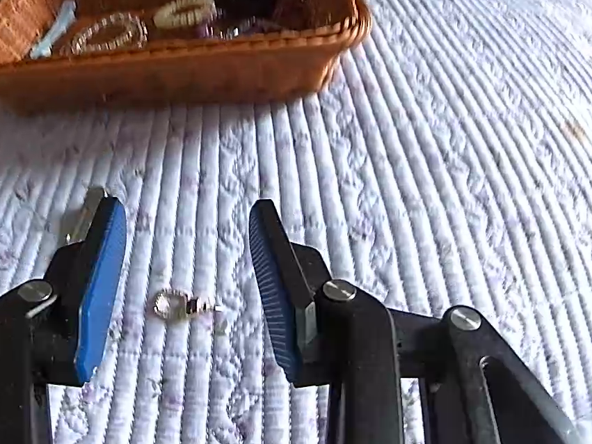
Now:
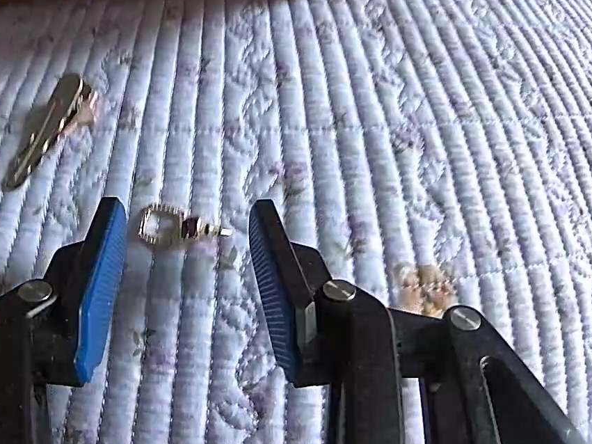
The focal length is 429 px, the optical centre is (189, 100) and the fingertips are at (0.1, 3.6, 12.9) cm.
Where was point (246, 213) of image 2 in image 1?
[234, 294]
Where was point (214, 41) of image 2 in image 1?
[210, 155]
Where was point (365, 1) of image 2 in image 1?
[337, 110]
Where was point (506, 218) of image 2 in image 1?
[441, 290]
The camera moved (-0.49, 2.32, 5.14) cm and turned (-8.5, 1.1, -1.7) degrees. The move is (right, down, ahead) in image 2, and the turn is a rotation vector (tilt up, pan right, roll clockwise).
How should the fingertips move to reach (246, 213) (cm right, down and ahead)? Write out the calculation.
Match in image 1: (234, 294)
Lens distortion: significant, but it mostly cancels in the depth
With the camera's turn undone = (234, 294) rotated by (8.5, -1.1, 1.7) degrees = (219, 222)
Disparity in x = 219 - 246 = -27 px
Pixels from centre = 219 - 189 = 30 px
Depth = (focal length × move right - pixels from centre × move ahead) / disparity = (429 × (-0.49) - 30 × 5.14) / (-27) = (-210.21 - 154.2) / (-27) = -364.41 / (-27) = 13.5 cm
Right of the camera = (x - centre x) × depth / focal length = (246 - 189) × 13.5 / 429 = 1.8 cm
Down from the camera = (y - centre y) × depth / focal length = (213 - 100) × 13.5 / 429 = 3.6 cm
Offset = (right, down, depth) - fingertips = (1.8, 3.6, 13.5) - (0.1, 3.6, 12.9) = (1.7, 0.0, 0.6) cm
Between the fingers? maybe
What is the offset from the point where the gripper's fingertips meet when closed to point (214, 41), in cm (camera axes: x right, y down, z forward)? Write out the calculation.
Match in image 1: (210, 155)
Lens distortion: small
With the camera's turn undone = (210, 155) rotated by (8.5, -1.1, 1.7) degrees = (201, 92)
Disparity in y = 92 - 41 = 51 px
Pixels from centre = 92 - 100 = -8 px
Depth = (focal length × move down - pixels from centre × move ahead) / disparity = (429 × 2.32 - (-8) × 5.14) / 51 = (995.28 - (-41.12)) / 51 = 1036.4 / 51 = 20.3 cm
Right of the camera = (x - centre x) × depth / focal length = (214 - 189) × 20.3 / 429 = 1.2 cm
Down from the camera = (y - centre y) × depth / focal length = (41 - 100) × 20.3 / 429 = -2.8 cm
Offset = (right, down, depth) - fingertips = (1.2, -2.8, 20.3) - (0.1, 3.6, 12.9) = (1.1, -6.4, 7.4) cm
Between the fingers? no
